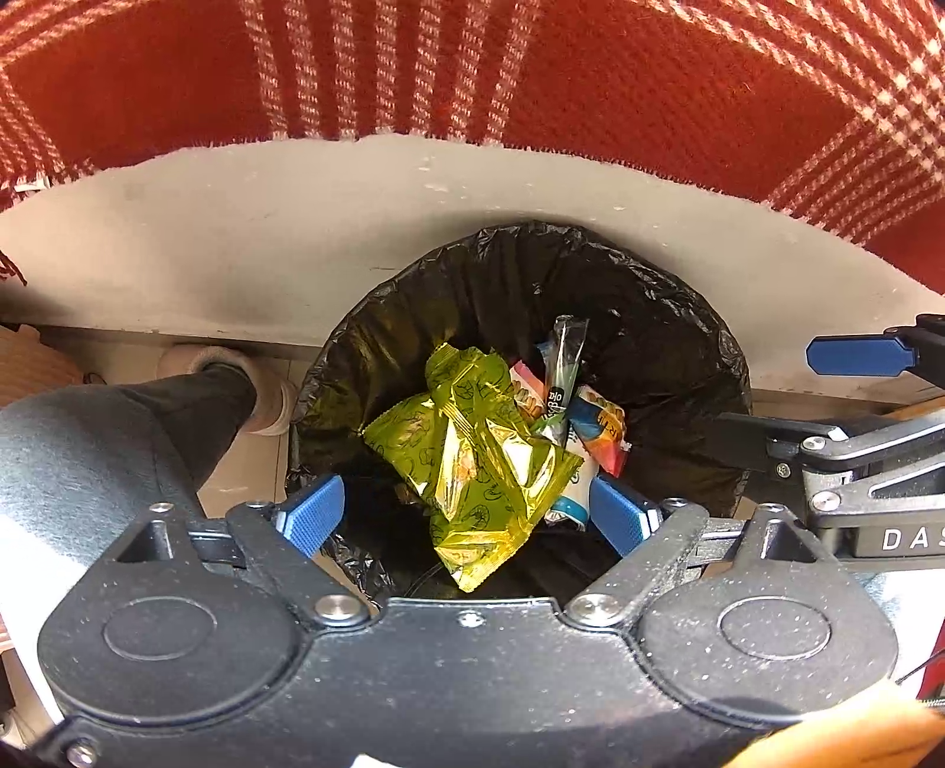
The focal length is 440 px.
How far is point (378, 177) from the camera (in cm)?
24.7
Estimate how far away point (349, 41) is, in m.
0.10
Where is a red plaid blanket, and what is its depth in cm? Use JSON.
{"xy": [473, 65], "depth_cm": 11.4}
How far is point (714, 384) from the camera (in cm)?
29.8
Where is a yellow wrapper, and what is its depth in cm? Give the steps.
Pixel: (473, 455)
Endpoints: (419, 395), (529, 534)
Span in pixels = √((529 - 419)² + (534 - 395)²) = 177 px
Real span ≈ 13.4 cm
Depth = focal length × real span / span in pixels = 440 × 13.4 / 177 = 33.3 cm
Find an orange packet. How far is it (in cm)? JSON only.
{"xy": [603, 426], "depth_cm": 36.3}
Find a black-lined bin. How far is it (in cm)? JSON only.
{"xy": [668, 331], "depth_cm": 30.2}
